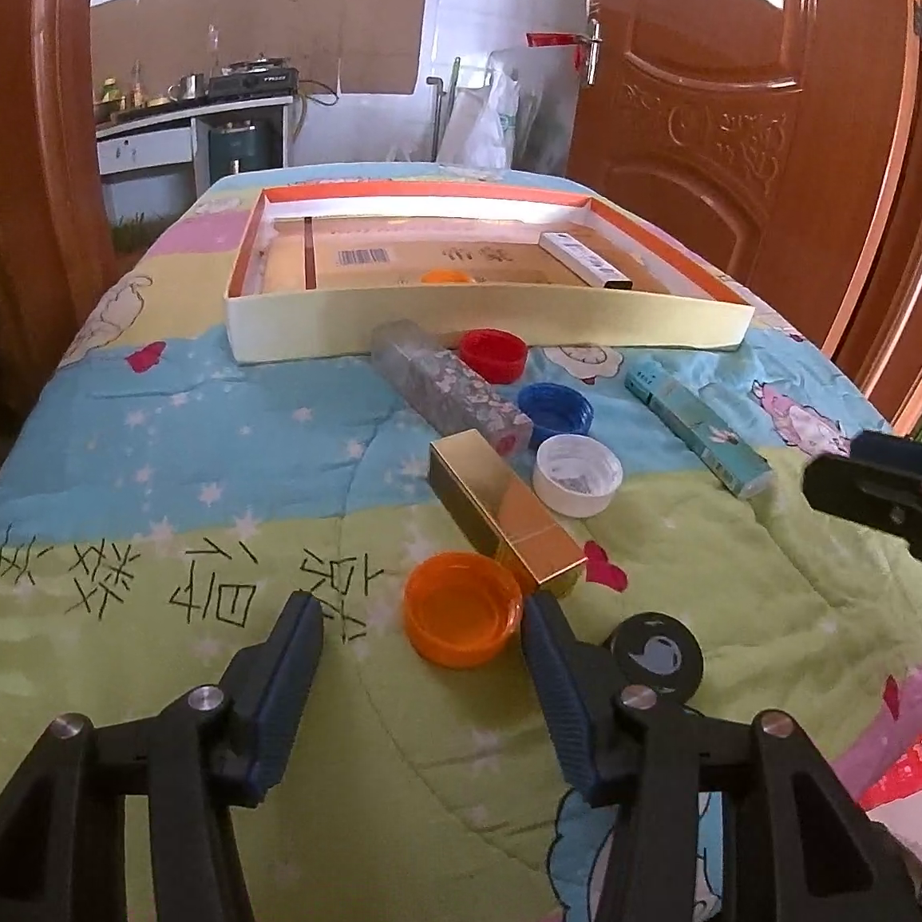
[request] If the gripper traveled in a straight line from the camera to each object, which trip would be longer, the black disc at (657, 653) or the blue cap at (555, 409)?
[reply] the blue cap
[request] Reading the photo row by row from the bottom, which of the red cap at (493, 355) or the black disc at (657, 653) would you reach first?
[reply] the black disc
